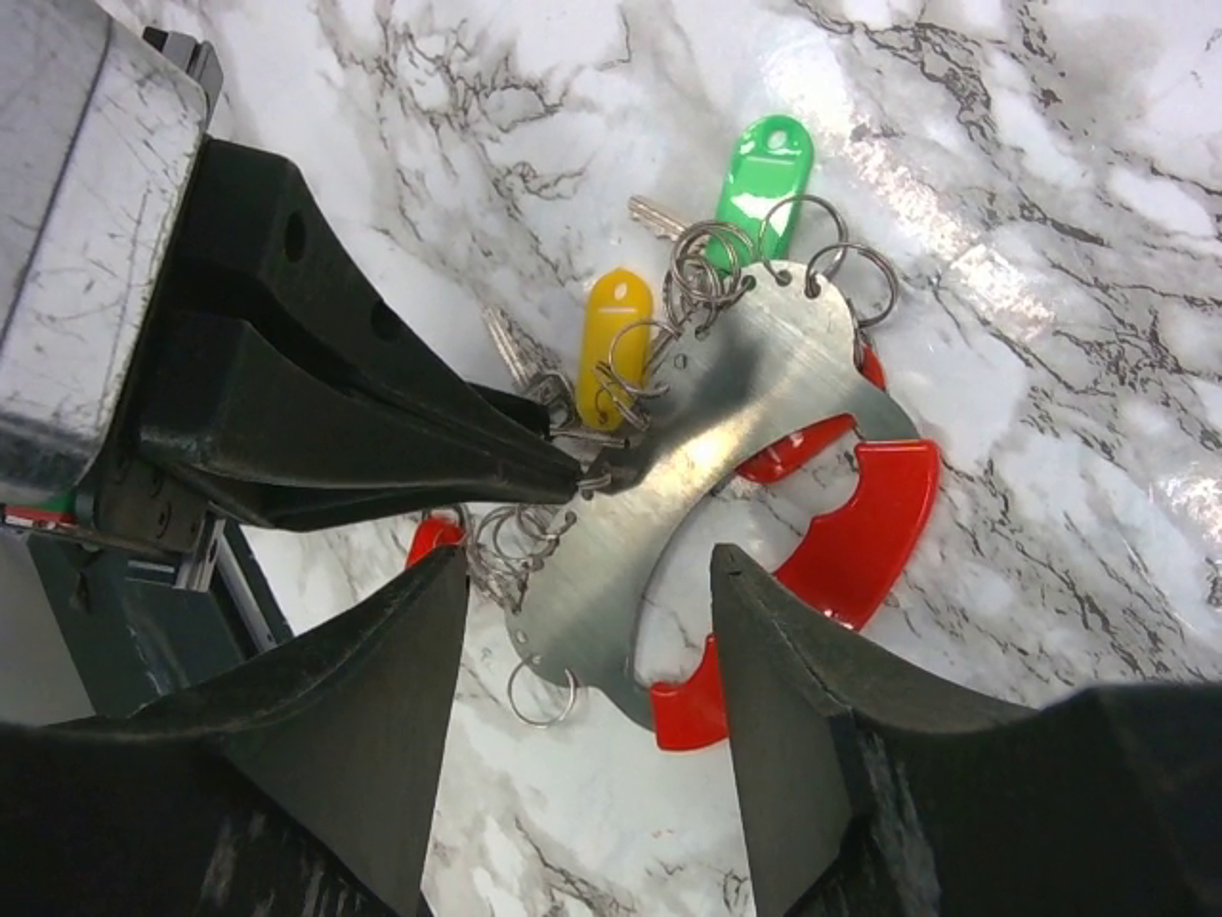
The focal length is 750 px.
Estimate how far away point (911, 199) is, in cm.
18.9
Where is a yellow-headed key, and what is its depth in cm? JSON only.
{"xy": [621, 300], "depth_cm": 22.5}
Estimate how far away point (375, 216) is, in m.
0.28
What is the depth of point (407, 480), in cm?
15.6
